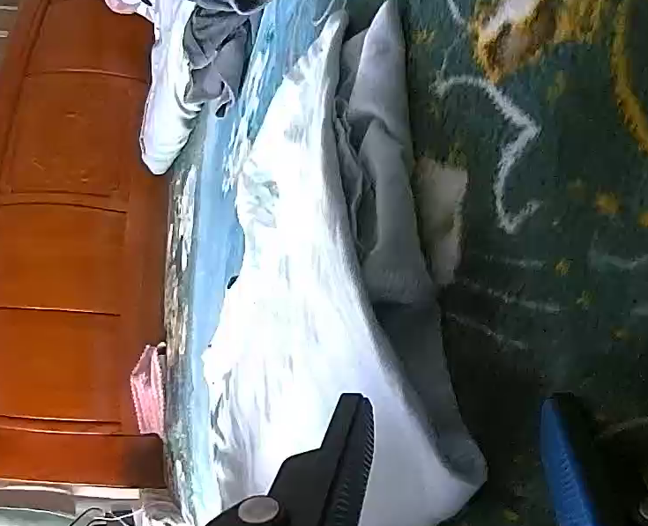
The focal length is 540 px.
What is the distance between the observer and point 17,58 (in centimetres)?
128.9

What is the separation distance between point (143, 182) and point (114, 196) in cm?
8.5

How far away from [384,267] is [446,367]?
3.5 cm

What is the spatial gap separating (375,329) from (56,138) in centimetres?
139.0

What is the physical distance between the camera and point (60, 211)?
1.246 m

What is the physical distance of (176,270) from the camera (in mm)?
1090

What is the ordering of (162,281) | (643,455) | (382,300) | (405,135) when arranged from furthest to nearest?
1. (162,281)
2. (405,135)
3. (382,300)
4. (643,455)

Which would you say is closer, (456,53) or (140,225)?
(456,53)

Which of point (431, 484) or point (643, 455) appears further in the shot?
point (431, 484)

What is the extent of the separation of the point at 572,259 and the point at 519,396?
38mm

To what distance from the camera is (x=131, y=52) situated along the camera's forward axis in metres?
1.382

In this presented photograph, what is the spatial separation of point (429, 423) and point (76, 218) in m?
1.309

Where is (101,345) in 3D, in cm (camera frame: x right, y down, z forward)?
(-54.6, 19.2, 121.8)

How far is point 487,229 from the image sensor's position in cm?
14.2

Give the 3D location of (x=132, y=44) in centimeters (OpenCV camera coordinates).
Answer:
(-57.5, -60.7, 138.7)

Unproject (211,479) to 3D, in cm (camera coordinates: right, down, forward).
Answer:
(-15.3, 26.7, 63.2)

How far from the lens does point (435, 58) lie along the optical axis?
0.177 m

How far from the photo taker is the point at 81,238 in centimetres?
125.2

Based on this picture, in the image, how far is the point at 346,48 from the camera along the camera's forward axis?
0.791 ft

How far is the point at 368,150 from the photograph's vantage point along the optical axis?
188 millimetres

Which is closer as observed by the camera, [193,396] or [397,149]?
[397,149]

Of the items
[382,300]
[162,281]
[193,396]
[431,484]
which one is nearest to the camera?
[431,484]

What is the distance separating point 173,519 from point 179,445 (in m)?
0.145
